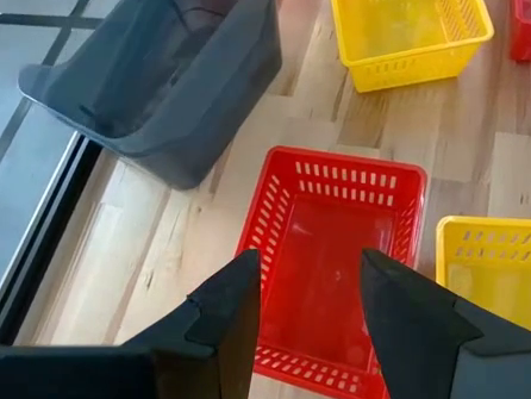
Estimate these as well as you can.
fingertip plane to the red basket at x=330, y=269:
16.7 cm
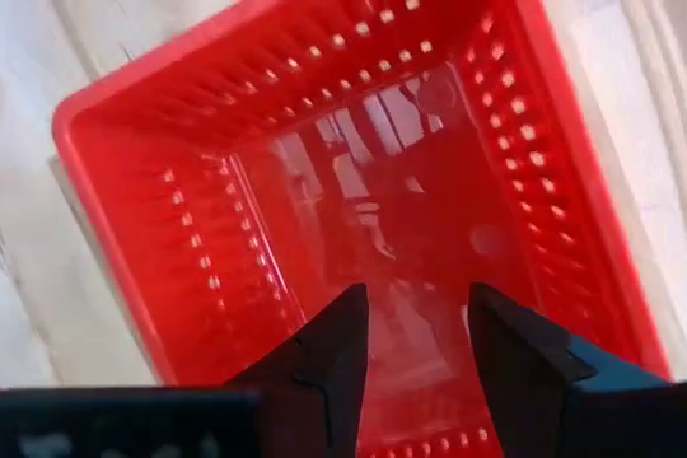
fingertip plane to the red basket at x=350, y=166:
6.2 cm
